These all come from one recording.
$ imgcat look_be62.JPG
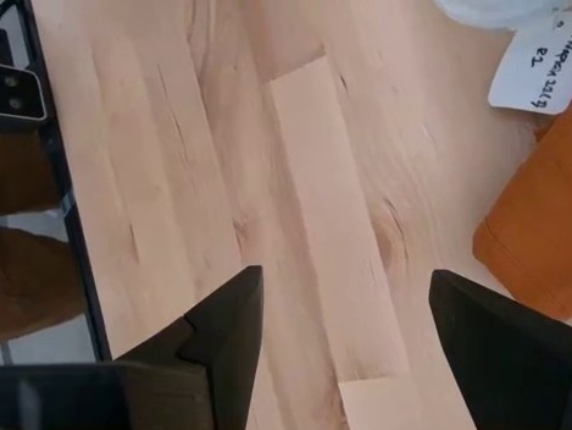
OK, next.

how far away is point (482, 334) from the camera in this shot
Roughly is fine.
About 3 inches
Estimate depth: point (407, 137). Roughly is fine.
About 8 inches
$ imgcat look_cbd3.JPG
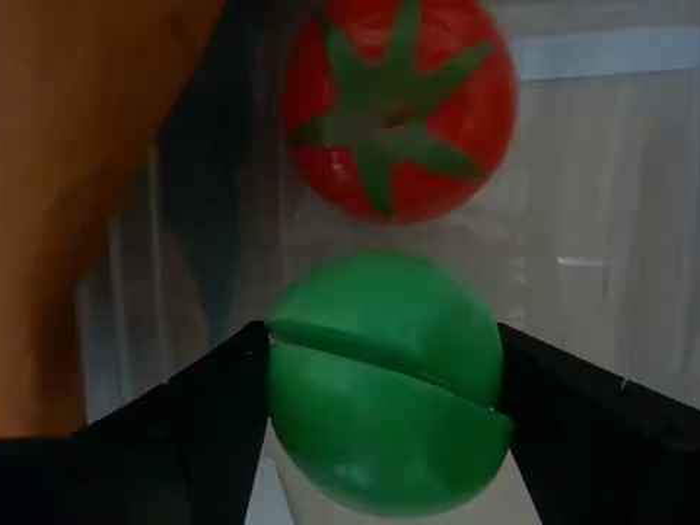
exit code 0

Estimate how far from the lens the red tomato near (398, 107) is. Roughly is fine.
About 4 inches
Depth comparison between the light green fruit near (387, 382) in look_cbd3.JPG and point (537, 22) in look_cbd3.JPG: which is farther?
Point (537, 22) in look_cbd3.JPG
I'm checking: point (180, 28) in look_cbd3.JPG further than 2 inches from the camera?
Yes
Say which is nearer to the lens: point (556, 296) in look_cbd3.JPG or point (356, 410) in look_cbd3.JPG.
Point (356, 410) in look_cbd3.JPG
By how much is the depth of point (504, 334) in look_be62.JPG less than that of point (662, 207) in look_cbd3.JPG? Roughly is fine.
3 inches
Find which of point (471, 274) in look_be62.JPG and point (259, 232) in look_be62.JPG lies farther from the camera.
Point (259, 232) in look_be62.JPG
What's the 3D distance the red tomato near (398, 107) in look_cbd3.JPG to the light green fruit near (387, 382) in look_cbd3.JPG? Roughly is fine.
About 2 inches
